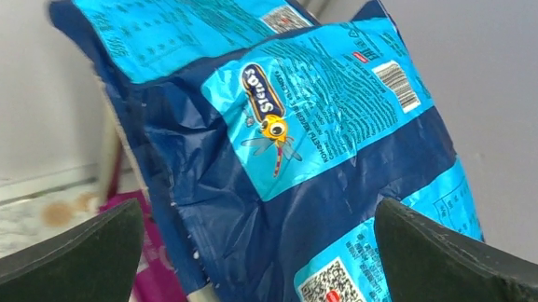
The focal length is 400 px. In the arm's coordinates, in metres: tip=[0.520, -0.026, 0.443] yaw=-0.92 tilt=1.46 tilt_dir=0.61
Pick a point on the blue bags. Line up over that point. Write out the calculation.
Blue bags: at (309, 116)
Spot straight below the gripper: (224, 251)
Gap right in the image ≈ 0.032 m
Gap up in the image ≈ 0.064 m
Image right, in the arm's axes = (cos(yaw), sin(yaw)) = (cos(-0.92), sin(-0.92)) = (0.606, -0.796)
Image up, in the arm's axes = (-sin(yaw), cos(yaw)) = (0.796, 0.606)
Move = gap right × image right + gap up × image up = 0.032 × (0.606, -0.796) + 0.064 × (0.796, 0.606) = (0.070, 0.013) m
New position = tip + move = (0.520, -0.026) + (0.070, 0.013) = (0.590, -0.013) m
Length of the move = √(0.070² + 0.013²) = 0.071 m
Lined up to begin with (within 0.02 m)? 0.071 ≥ 0.02, so no
